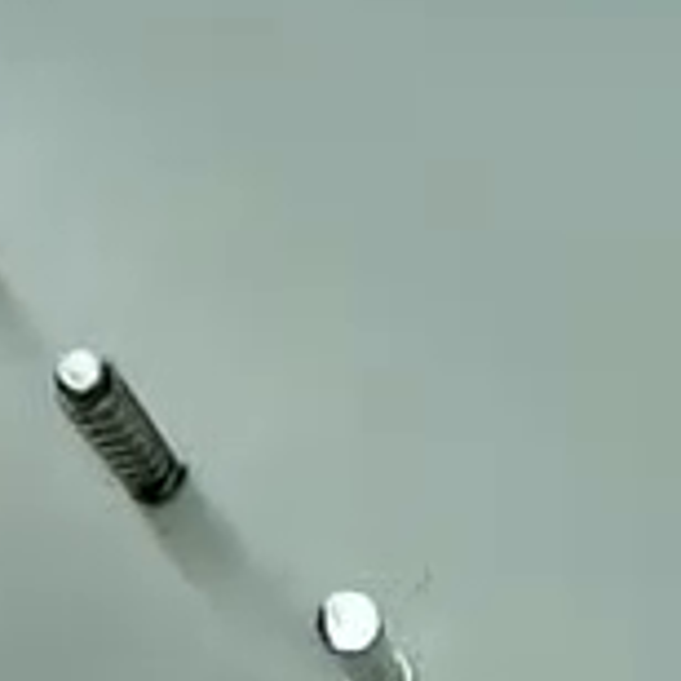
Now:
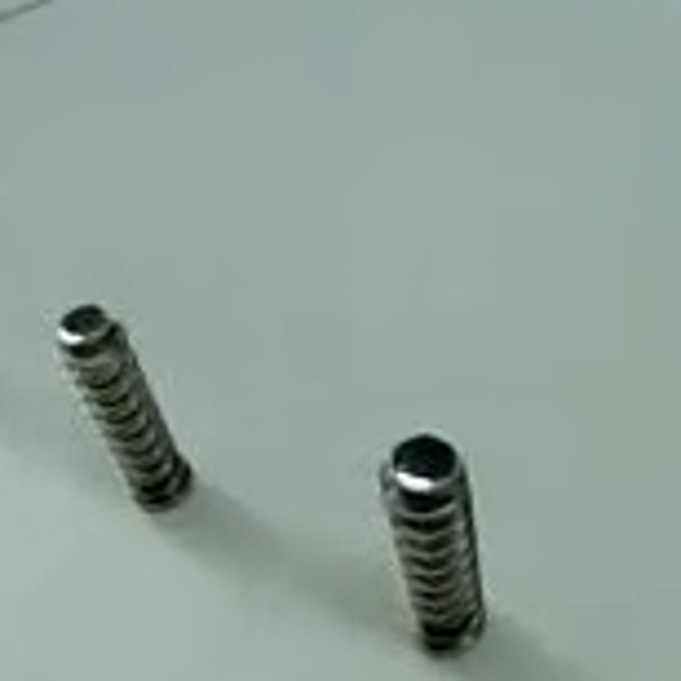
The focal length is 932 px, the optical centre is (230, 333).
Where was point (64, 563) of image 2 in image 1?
[59, 541]
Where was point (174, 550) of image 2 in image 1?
[158, 552]
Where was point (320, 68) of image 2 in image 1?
out of view
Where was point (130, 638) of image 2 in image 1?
[104, 633]
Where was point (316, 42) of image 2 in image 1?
out of view
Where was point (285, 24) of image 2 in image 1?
out of view
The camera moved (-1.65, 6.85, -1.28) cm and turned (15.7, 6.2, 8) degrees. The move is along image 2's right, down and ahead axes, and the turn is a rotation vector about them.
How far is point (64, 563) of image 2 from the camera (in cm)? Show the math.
In image 1: (59, 541)
Lens distortion: too large to triangulate
Estimated depth ≈ 22.5 cm
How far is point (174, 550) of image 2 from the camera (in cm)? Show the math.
In image 1: (158, 552)
Lens distortion: small
With the camera's turn undone = (158, 552) rotated by (-15.7, -6.2, -8) degrees = (96, 870)
Parallax in y = 870 - 550 = 320 px
Pixels from centre = 870 - 333 = 537 px
Depth = (focal length * move down - pixels from centre * move ahead) / parallax = (932 * 6.85 - 537 * (-1.28)) / 320 = (6384.2 - (-687.36)) / 320 = 7071.56 / 320 = 22.1 cm
